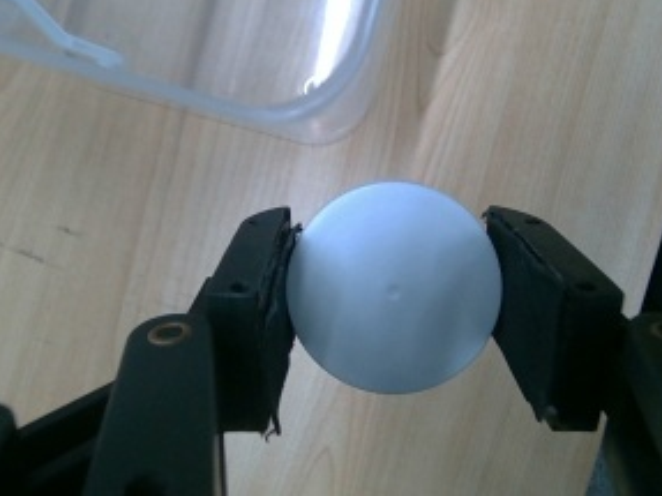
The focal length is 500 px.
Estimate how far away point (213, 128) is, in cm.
26.7
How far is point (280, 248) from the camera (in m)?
0.09
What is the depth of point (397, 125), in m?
0.26
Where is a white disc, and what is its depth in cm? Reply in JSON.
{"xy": [393, 282], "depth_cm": 8.4}
